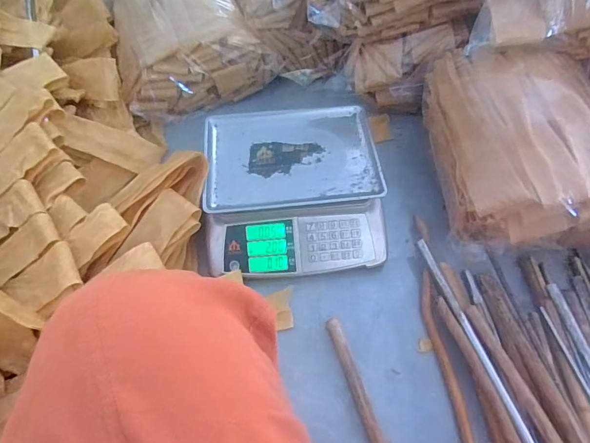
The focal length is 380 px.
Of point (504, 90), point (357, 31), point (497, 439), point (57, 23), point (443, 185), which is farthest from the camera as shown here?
point (57, 23)

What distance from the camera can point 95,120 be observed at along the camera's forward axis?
2.874ft

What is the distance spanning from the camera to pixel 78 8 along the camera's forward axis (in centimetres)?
98.0

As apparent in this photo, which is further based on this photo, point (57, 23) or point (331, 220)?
point (57, 23)

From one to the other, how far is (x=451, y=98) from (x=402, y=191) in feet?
0.718

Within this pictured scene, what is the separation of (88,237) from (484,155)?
0.682 m

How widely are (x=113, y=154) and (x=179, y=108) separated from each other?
21.3cm

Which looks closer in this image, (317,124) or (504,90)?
(504,90)

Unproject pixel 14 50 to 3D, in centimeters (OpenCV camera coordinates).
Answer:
(-60.7, -37.1, 83.1)

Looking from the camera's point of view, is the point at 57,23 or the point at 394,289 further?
the point at 57,23

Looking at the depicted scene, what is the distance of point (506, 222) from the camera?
0.654 m

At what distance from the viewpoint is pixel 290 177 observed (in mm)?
750

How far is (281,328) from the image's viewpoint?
0.682 meters

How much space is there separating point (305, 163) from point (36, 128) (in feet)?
1.608

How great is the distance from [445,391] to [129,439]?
0.589 m

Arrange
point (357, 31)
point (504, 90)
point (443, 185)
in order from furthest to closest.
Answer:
1. point (357, 31)
2. point (443, 185)
3. point (504, 90)

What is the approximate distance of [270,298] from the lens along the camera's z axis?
27.92 inches

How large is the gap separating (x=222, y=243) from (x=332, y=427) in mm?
364

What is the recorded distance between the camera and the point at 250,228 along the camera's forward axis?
0.724 m

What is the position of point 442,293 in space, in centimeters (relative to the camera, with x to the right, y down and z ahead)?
(26.5, 12.9, 68.9)

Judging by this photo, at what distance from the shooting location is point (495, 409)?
0.593 metres

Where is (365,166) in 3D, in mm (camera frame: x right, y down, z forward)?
(138, -109, 753)

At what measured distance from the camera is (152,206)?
0.712 meters
